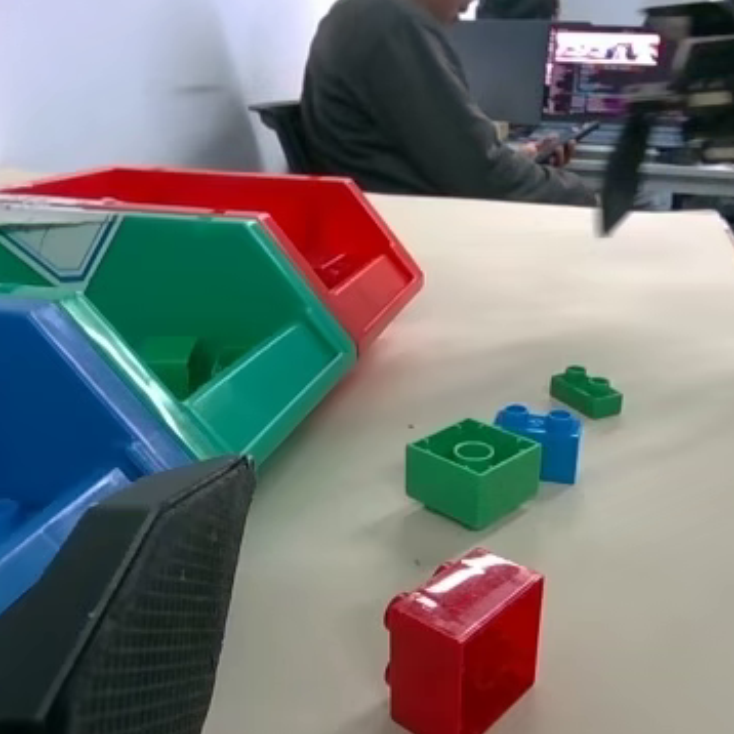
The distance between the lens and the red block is 16.7cm.
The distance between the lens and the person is 103.7cm.
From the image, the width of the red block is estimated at 4.6cm.
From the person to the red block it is 100.4cm.
